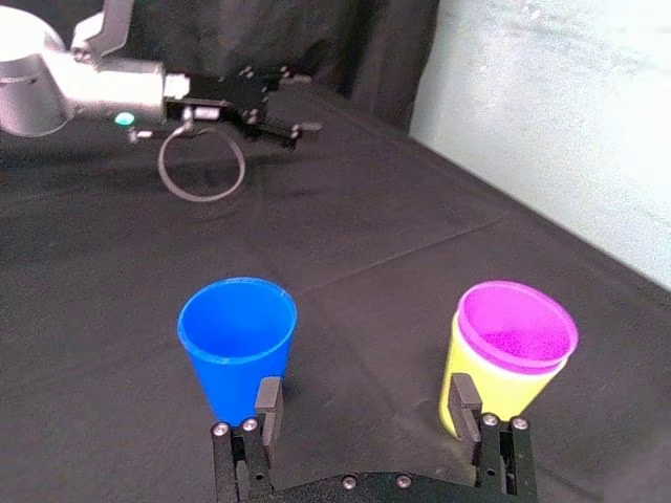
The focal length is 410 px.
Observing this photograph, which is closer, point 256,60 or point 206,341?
point 206,341

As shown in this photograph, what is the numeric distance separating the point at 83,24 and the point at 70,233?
19.0 centimetres

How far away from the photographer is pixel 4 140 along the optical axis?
1.785 ft

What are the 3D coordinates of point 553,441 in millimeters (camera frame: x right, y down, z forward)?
(144, 124, 277)

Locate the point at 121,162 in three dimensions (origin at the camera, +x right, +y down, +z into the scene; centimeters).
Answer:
(-28.1, -12.3, 52.7)

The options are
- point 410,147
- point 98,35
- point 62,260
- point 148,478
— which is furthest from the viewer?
point 410,147

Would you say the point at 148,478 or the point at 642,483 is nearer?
the point at 148,478

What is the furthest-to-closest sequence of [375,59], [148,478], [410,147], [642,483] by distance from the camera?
[375,59] → [410,147] → [642,483] → [148,478]

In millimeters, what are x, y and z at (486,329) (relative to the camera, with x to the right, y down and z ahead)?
(97, 47, 272)

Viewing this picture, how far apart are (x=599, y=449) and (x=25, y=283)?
1.507 ft

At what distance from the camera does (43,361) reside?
0.950ft

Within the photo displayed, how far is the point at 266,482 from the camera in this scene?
0.442 feet

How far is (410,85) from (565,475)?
30.68 inches

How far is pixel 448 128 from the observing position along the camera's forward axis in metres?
0.967

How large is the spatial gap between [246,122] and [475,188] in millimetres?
322

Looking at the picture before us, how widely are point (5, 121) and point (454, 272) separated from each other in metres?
0.431

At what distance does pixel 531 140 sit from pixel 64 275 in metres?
0.787

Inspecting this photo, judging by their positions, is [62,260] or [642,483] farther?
[62,260]

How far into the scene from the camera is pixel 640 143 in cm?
63.3

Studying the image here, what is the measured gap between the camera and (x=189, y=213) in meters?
0.451

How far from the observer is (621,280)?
425mm

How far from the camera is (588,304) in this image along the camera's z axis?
0.391 metres

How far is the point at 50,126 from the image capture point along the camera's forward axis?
1.232ft
